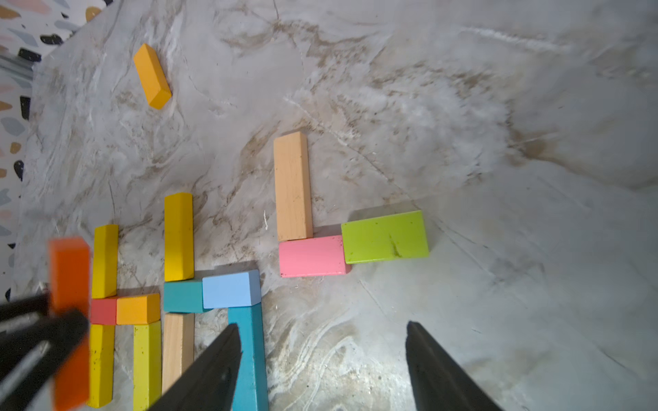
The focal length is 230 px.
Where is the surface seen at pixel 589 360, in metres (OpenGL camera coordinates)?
(0.151, -0.083, -0.131)

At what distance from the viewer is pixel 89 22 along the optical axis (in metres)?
0.433

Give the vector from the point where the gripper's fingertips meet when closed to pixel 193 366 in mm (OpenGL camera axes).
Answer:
(-41, 4, 24)

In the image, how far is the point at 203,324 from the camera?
0.246 metres

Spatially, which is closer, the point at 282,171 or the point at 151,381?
the point at 282,171

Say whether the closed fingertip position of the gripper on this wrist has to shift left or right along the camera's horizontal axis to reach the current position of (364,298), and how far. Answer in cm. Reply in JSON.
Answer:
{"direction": "right", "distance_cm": 3.2}

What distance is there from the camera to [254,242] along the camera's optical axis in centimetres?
23.2

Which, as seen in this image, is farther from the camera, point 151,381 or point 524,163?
point 151,381

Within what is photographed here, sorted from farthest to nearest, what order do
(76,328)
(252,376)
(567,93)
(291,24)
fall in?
(291,24) → (252,376) → (567,93) → (76,328)

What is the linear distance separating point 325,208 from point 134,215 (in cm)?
28.3

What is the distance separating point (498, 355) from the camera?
147mm

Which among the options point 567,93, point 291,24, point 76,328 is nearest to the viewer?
point 76,328

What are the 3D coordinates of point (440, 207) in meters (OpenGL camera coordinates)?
(0.085, -0.002, -0.169)

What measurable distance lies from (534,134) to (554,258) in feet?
0.244

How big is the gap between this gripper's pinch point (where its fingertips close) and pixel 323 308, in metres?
0.106

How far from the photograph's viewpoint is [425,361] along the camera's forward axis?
0.255 ft

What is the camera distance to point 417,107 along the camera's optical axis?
7.21 inches

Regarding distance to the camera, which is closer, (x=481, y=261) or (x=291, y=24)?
(x=481, y=261)

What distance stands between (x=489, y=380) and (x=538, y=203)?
11.0 centimetres

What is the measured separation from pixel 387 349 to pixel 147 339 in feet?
0.864

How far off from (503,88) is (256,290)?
24.9 cm

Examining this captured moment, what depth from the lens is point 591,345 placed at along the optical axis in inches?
5.18

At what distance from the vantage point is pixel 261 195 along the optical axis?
0.234m

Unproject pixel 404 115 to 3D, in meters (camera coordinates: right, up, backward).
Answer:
(0.065, 0.067, -0.186)

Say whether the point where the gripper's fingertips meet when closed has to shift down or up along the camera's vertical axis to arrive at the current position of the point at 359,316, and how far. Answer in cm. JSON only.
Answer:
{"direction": "down", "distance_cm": 3.3}

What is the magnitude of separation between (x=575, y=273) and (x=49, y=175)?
731 mm

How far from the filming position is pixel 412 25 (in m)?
0.191
